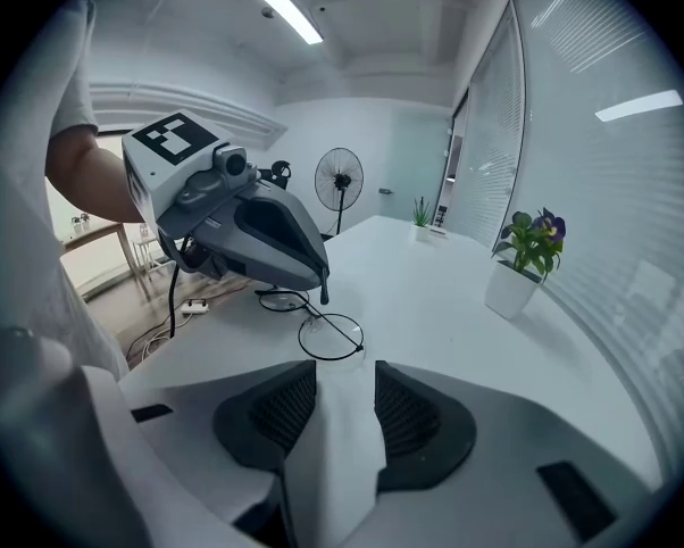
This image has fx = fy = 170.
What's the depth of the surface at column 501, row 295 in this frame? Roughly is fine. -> 0.2 m
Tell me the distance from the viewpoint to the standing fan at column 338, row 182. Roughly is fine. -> 2.0 m
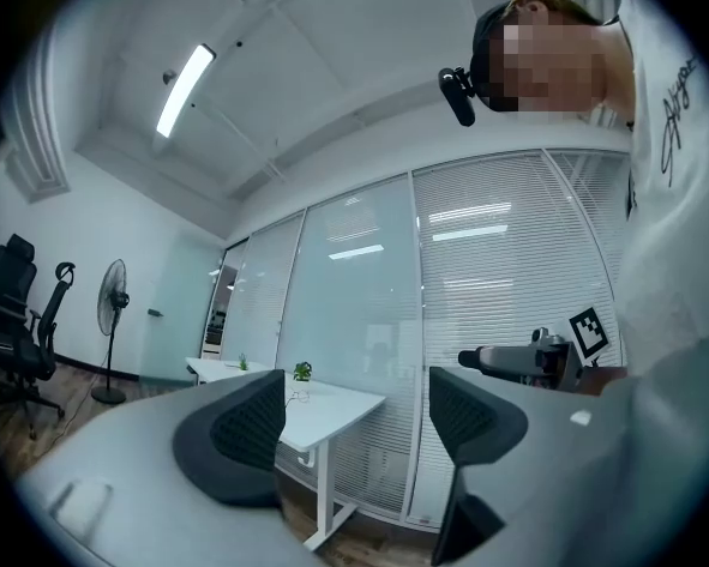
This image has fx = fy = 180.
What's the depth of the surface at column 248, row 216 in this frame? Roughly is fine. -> 2.7 m
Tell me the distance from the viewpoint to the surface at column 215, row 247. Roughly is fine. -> 2.7 m
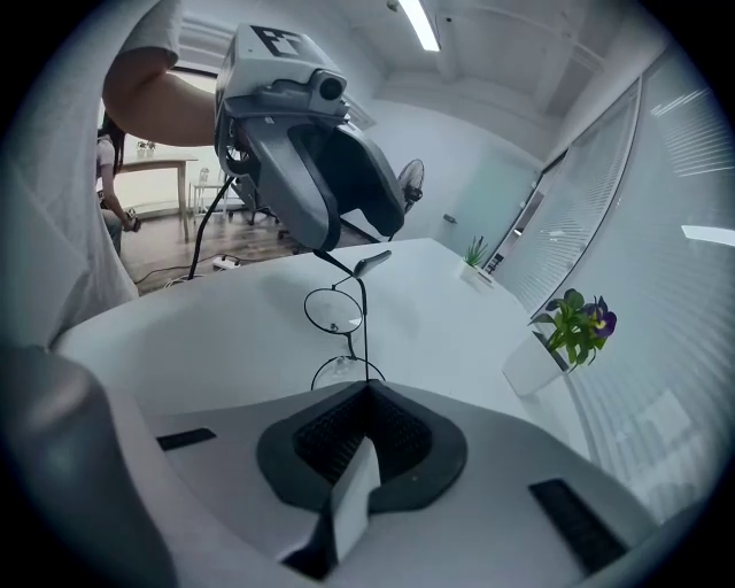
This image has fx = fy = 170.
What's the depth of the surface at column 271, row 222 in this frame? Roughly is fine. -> 2.2 m
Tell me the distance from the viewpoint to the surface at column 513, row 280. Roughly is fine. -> 1.0 m
